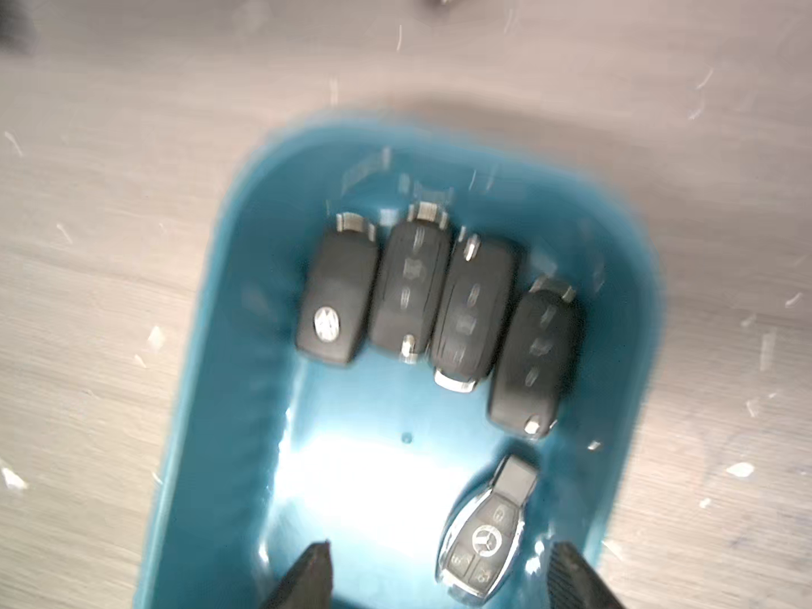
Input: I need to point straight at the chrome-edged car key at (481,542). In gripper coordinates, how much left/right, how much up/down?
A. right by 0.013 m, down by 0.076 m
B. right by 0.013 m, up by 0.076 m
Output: A
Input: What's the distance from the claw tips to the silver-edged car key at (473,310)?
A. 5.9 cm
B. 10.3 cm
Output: B
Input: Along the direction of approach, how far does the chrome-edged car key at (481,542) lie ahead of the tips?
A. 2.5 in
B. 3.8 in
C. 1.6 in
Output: A
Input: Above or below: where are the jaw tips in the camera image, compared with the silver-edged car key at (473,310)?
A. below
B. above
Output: A
